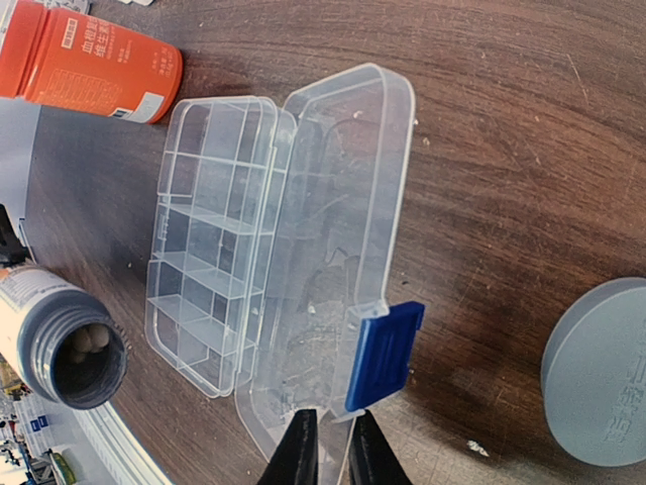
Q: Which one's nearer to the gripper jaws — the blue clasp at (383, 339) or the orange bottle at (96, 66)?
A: the blue clasp
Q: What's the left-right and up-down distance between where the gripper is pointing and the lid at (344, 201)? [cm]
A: right by 0.3 centimetres, up by 5.5 centimetres
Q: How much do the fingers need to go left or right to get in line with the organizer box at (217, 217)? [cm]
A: left by 4.8 centimetres
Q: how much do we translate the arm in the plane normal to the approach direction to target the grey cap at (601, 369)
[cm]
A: right by 6.5 centimetres, up by 3.4 centimetres
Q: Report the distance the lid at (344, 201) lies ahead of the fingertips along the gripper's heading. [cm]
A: about 4.1 centimetres
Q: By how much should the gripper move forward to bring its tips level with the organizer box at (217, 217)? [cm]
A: about 6.7 centimetres
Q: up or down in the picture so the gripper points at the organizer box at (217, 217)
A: up
